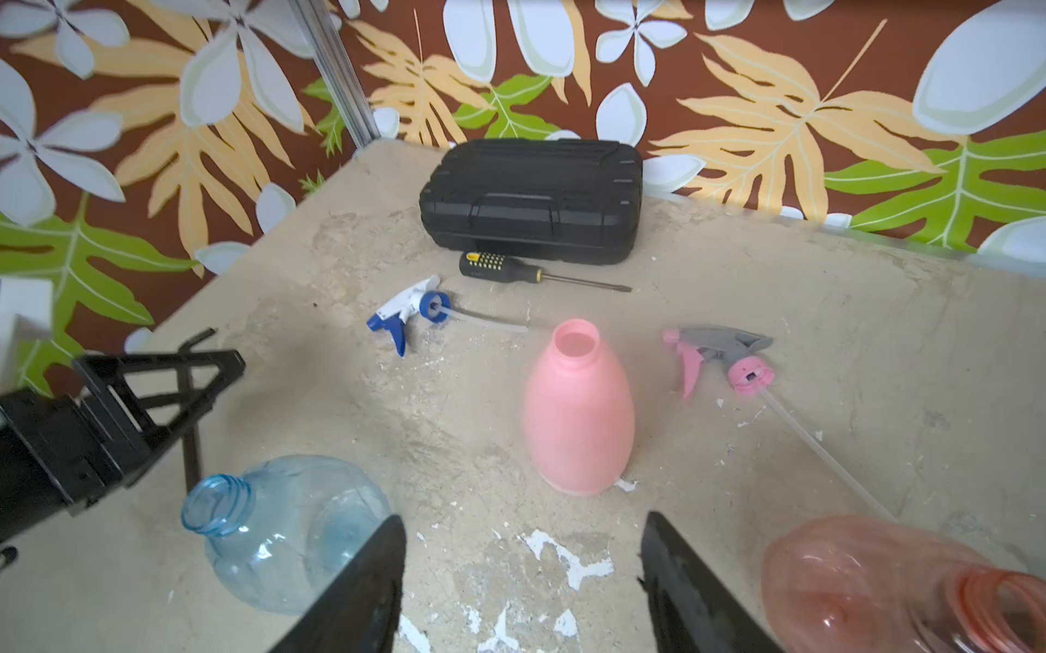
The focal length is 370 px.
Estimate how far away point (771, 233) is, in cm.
40.8
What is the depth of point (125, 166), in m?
0.44
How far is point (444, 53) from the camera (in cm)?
51.5
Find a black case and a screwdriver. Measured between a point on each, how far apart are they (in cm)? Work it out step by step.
Black case: at (517, 198), depth ≈ 39.4 cm
Screwdriver: at (499, 268), depth ≈ 40.2 cm
Difference across the image ≈ 7.2 cm
Depth difference = 40.2 - 39.4 = 0.8 cm
Total distance = sqrt(difference across the image^2 + depth difference^2) = sqrt(7.2^2 + 0.8^2) = 7.2 cm
